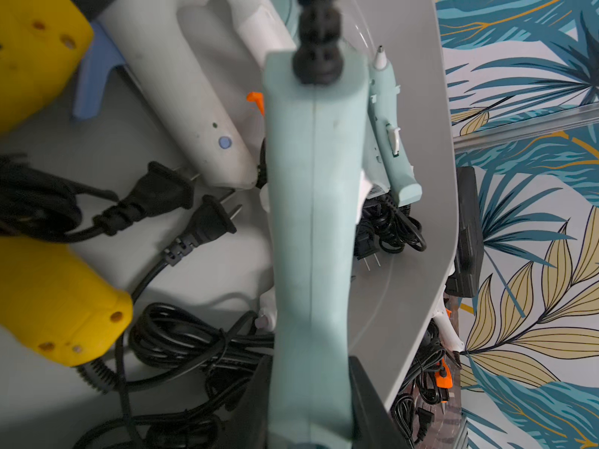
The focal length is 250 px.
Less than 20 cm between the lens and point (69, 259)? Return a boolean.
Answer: True
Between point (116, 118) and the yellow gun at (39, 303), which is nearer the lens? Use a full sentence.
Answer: Of the two, the yellow gun at (39, 303) and point (116, 118), the one nearest the camera is the yellow gun at (39, 303).
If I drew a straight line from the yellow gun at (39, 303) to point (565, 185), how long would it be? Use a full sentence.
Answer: The direct distance between the yellow gun at (39, 303) and point (565, 185) works out to 88.3 cm.
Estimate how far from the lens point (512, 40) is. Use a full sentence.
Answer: Along the camera's viewing axis, point (512, 40) is 36.8 cm out.
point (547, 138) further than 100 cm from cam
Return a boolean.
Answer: False
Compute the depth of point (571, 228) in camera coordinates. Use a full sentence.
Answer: The camera is separated from point (571, 228) by 56.4 cm.
